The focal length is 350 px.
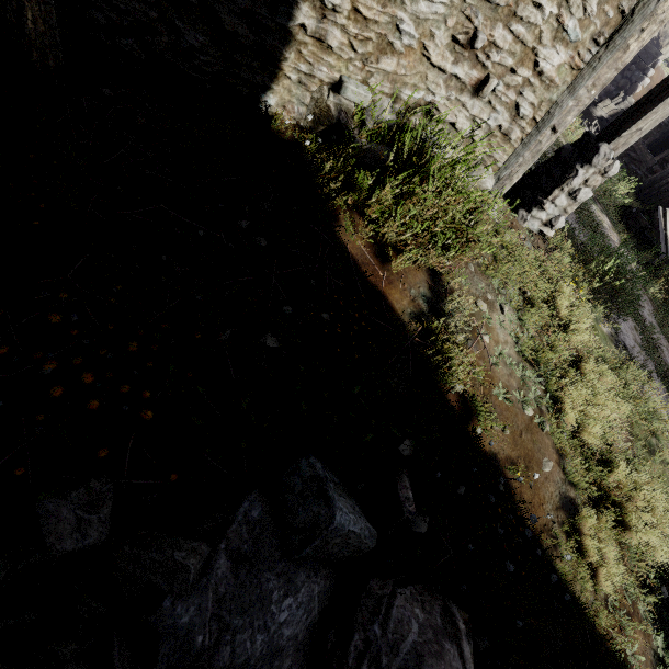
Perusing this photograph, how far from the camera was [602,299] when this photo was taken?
5.36m

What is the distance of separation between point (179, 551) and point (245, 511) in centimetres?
31

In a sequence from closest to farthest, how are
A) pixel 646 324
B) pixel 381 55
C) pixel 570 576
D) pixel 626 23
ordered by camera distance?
pixel 570 576, pixel 381 55, pixel 626 23, pixel 646 324

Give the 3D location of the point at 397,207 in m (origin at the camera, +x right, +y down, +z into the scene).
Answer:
(0.60, -1.20, 3.33)

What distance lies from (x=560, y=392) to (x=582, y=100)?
3.20 meters

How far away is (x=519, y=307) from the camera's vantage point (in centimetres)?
399

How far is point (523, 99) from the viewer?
3804 millimetres

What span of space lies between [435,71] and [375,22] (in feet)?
2.53

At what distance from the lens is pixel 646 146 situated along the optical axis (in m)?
13.2

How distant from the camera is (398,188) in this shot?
10.3ft

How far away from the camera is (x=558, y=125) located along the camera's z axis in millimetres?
4079

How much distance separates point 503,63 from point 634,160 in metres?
14.4

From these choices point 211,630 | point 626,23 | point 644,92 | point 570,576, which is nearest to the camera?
point 211,630

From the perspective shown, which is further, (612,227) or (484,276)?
(612,227)

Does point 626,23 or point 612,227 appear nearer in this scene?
point 626,23

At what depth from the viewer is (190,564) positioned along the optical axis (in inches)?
55.4

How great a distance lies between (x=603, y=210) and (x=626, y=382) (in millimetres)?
5844

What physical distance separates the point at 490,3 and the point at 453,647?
15.1 feet

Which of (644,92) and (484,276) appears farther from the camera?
(644,92)

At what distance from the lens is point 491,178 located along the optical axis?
4.54 meters

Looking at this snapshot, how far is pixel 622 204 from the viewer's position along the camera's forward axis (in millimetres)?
10066

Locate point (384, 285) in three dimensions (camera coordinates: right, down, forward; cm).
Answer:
(44, -43, 308)

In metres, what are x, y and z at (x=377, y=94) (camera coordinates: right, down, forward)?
(0.42, -2.31, 3.40)
